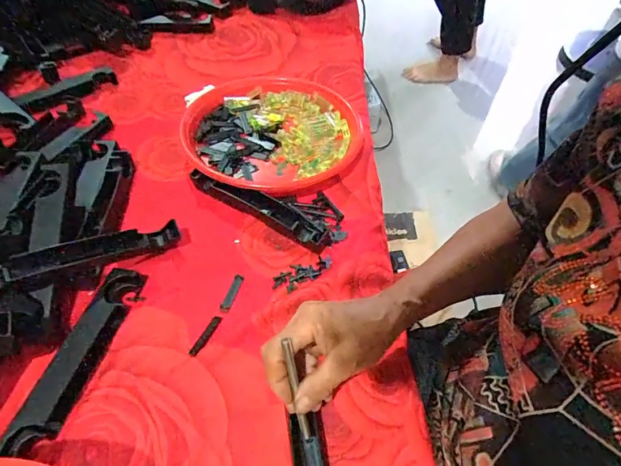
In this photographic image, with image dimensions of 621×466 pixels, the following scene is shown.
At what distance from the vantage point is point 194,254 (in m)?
0.460

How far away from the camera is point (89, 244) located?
40.5 centimetres

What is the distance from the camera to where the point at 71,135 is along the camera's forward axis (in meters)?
0.584

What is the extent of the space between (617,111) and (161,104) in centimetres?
60.6

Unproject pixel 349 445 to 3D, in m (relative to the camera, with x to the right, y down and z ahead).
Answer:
(0.033, 0.179, 0.328)

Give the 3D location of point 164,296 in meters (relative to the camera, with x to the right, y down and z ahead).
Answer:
(-0.158, 0.068, 0.420)

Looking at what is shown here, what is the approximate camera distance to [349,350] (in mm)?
294

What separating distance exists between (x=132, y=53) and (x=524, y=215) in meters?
0.738

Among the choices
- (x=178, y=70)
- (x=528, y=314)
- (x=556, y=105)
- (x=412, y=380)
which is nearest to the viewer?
(x=528, y=314)

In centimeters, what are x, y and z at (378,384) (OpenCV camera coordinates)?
(6.1, 13.7, 35.0)

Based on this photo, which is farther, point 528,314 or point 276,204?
point 276,204

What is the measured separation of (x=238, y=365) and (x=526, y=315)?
0.253 m

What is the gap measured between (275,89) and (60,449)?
1.771ft

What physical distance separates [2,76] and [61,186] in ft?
1.330

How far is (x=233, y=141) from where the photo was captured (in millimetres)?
568

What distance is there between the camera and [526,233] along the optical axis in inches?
13.37

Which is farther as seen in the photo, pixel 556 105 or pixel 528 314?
pixel 556 105

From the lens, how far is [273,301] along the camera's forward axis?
1.351ft

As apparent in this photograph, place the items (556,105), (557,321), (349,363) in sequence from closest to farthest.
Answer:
(557,321) → (349,363) → (556,105)

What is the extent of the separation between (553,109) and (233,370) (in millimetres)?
2279

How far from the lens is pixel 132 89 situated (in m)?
0.673

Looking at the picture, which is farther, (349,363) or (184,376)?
(184,376)

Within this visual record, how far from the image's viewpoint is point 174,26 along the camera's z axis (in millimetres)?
790
